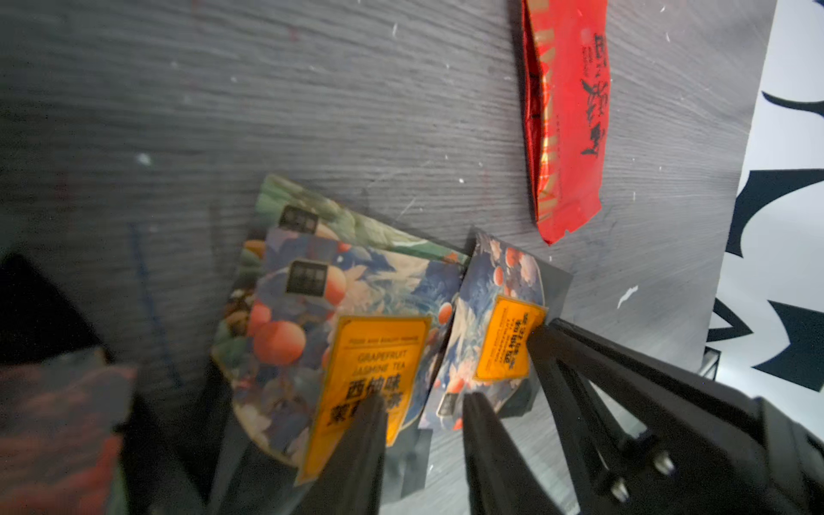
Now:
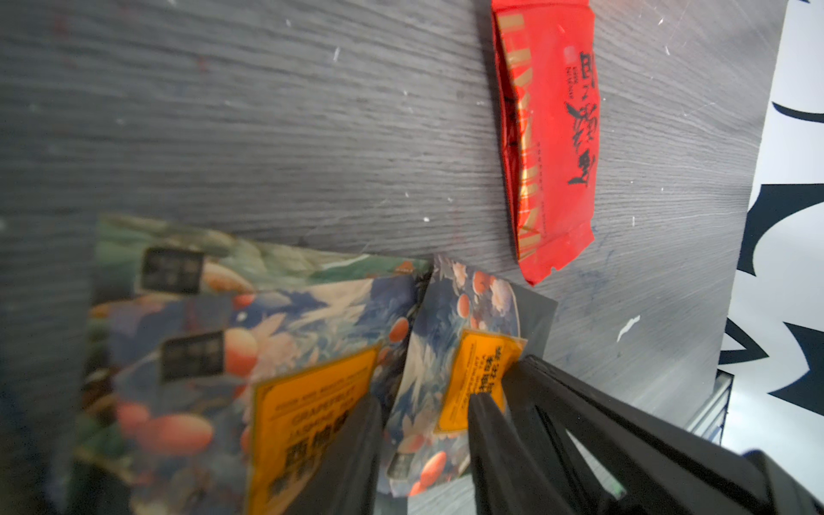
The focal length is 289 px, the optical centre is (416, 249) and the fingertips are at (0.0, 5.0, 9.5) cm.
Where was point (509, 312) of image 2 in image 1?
[535, 283]
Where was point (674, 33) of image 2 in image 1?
[674, 21]
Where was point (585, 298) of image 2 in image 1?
[591, 265]
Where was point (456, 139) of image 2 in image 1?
[486, 110]
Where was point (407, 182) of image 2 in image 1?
[447, 146]
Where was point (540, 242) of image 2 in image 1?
[556, 207]
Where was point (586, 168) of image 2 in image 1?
[597, 140]
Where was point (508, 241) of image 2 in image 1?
[527, 206]
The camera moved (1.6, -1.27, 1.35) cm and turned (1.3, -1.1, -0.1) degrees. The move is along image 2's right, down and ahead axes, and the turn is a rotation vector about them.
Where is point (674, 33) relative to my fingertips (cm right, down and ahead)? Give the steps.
In image 1: (674, 21)
Lens distortion: small
Without the rotation = (674, 21) rotated by (-1.3, 1.1, 0.1) degrees = (680, 28)
Disparity in x = 680 - 674 = 6 px, too small to triangulate
Estimated depth ≈ 17.5 cm
Right of the camera ≈ 15.7 cm
Down from the camera ≈ -12.3 cm
From the fingertips = (right, down, depth) - fingertips = (15.7, -12.3, 17.5) - (0.0, 5.0, 9.5) = (15.7, -17.3, 8.0) cm
Between the fingers? no
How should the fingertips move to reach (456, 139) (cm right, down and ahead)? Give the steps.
In image 1: (486, 110)
Lens distortion: small
Without the rotation = (486, 110) rotated by (-1.3, 1.1, 0.1) degrees = (491, 117)
Disparity in x = 491 - 456 = 35 px
Pixels from centre = 491 - 416 = 75 px
Depth = (focal length * move right - pixels from centre * move ahead) / disparity = (289 * 1.6 - 75 * 1.35) / 35 = (462.4 - 101.25) / 35 = 361.15 / 35 = 10.3 cm
Right of the camera ≈ 1.4 cm
Down from the camera ≈ -3.7 cm
From the fingertips = (right, down, depth) - fingertips = (1.4, -3.7, 10.3) - (0.0, 5.0, 9.5) = (1.4, -8.7, 0.8) cm
Between the fingers? no
